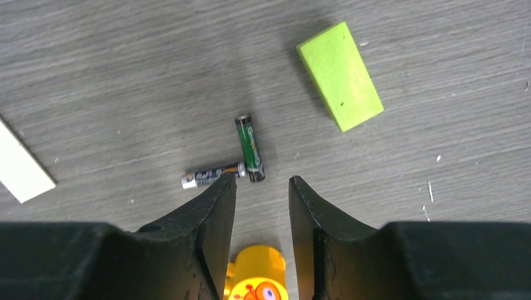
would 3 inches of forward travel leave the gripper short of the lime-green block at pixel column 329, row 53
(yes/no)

No

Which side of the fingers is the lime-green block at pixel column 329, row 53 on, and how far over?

Right: 1.3 inches

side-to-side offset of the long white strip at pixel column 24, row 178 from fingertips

Left: 6.2 inches

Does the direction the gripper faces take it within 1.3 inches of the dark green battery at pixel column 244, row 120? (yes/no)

Yes

